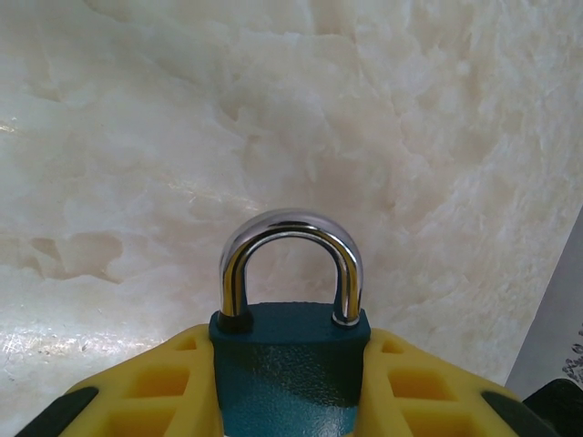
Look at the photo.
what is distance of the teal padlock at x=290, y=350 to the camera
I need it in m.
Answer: Roughly 0.073 m
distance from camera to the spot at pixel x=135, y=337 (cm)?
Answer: Roughly 20.7 cm
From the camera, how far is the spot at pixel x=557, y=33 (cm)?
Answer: Roughly 35.4 cm
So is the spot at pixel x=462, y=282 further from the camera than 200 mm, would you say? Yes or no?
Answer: Yes
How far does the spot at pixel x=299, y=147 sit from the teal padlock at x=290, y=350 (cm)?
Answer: Roughly 17.5 cm
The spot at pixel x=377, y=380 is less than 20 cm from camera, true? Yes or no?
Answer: Yes
